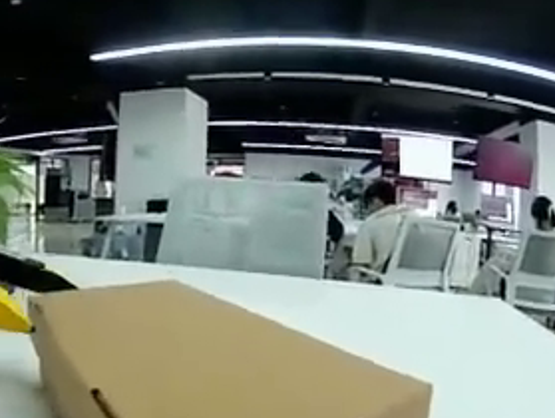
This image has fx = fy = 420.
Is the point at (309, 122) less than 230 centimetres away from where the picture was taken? Nope.
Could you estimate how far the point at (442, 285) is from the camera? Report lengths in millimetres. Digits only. 2422
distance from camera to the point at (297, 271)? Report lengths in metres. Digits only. 1.052
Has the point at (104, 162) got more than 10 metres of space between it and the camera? Nope.
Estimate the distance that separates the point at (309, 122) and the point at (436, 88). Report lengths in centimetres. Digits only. 180.3
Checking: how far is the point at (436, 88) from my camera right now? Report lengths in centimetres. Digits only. 502.3
